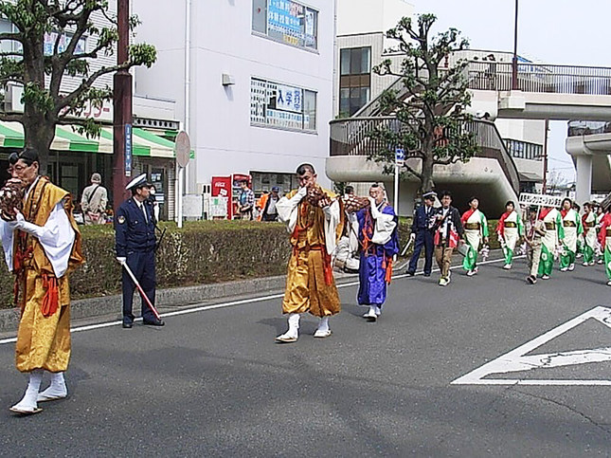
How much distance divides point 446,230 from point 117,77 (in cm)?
685

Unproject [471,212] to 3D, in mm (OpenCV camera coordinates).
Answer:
(3571, -347, 16750)

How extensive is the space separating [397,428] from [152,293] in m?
4.91

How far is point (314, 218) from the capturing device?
27.6ft

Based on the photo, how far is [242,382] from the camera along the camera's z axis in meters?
6.57

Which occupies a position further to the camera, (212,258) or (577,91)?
(577,91)

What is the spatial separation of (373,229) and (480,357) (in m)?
2.53

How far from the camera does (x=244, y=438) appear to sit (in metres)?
5.08

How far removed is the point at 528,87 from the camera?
26047mm

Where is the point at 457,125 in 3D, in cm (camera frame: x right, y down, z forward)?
(424, -289, 2175)

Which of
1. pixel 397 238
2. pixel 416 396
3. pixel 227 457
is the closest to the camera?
pixel 227 457

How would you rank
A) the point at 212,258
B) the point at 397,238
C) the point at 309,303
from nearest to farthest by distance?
the point at 309,303 → the point at 397,238 → the point at 212,258

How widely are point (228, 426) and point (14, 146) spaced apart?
13.8 metres

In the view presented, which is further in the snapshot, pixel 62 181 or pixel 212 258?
pixel 62 181

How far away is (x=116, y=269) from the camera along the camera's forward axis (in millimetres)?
10891

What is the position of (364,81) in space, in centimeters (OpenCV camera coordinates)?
(363, -914, 4812)

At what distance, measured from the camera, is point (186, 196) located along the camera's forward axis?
2141 centimetres

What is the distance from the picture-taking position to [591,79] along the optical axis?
26.2 meters

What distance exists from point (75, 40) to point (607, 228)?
34.7ft

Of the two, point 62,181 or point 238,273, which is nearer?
point 238,273

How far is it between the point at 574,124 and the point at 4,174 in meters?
23.7

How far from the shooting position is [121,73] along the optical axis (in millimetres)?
11938

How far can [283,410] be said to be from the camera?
575 cm
